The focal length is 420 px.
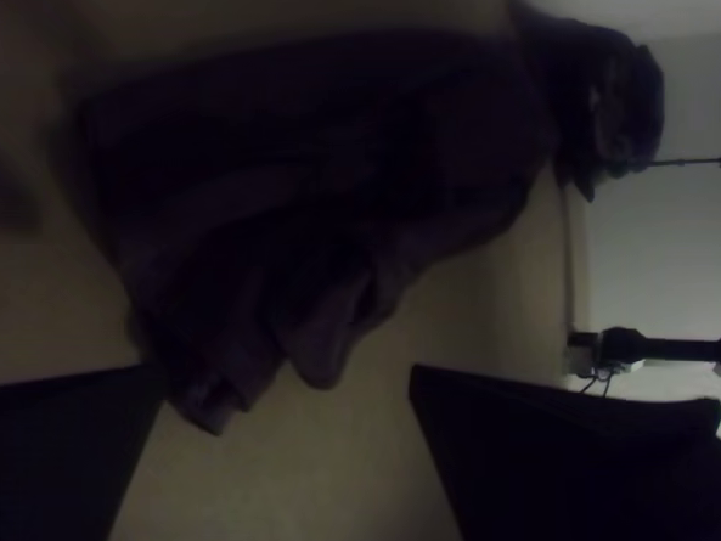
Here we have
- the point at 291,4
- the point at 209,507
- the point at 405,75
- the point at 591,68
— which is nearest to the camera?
the point at 209,507

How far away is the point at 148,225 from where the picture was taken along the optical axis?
124mm

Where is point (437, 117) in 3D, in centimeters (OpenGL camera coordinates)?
(5.9, 11.0, -28.9)

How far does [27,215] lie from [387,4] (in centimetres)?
28.6

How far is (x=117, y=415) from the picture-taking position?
0.07m

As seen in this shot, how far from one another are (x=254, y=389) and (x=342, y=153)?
119 millimetres

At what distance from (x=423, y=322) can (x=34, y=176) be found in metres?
0.25

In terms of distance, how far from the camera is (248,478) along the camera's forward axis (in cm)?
18.1

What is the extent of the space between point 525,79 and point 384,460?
1.493ft

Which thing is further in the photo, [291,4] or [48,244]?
[291,4]

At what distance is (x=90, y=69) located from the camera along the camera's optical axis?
12.2cm

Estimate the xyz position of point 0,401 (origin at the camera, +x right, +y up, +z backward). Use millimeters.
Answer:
(-53, -21, -44)

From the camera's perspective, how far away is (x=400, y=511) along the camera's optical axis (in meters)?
0.29

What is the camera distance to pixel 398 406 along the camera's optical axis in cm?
27.6

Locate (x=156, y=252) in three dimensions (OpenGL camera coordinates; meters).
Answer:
(-0.068, 0.006, -0.129)

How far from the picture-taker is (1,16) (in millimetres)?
89

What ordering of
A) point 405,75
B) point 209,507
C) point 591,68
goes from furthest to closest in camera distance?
point 591,68 → point 405,75 → point 209,507

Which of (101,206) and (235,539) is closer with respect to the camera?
(101,206)

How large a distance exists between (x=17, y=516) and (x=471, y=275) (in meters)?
0.35

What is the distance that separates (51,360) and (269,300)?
8.6 centimetres

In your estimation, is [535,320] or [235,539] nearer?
[235,539]

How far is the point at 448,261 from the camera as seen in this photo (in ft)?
1.06

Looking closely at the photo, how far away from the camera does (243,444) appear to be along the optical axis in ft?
0.59
